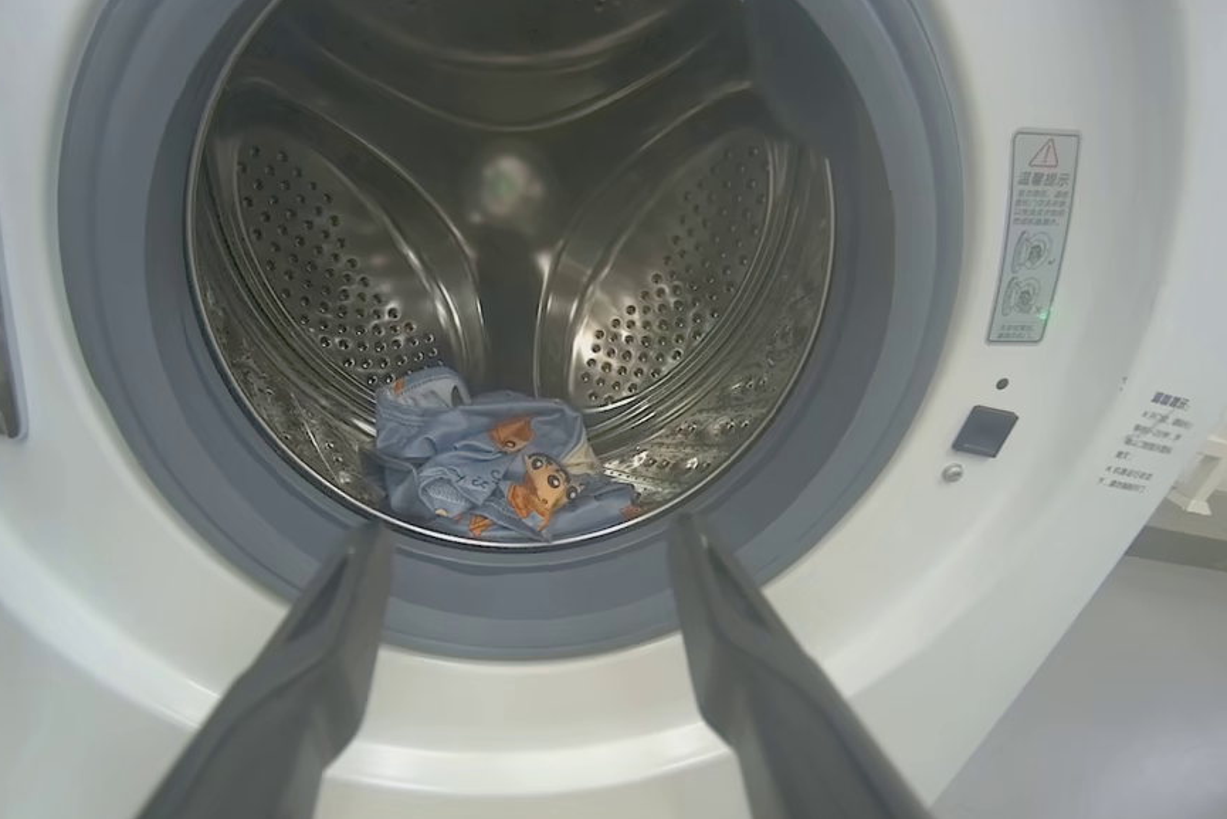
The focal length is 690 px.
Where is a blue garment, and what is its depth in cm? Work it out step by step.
Position in the image: (495, 476)
Edge pixels: (376, 430), (635, 505)
Apparent size = √((635 − 376)² + (505 − 430)²) = 270 px
Physical size ≈ 16.8 cm
Distance from the camera = focal length × physical size / apparent size = 690 × 16.8 / 270 = 42.9 cm
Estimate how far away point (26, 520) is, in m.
0.279
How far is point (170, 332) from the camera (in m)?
0.270
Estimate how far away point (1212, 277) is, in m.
0.252
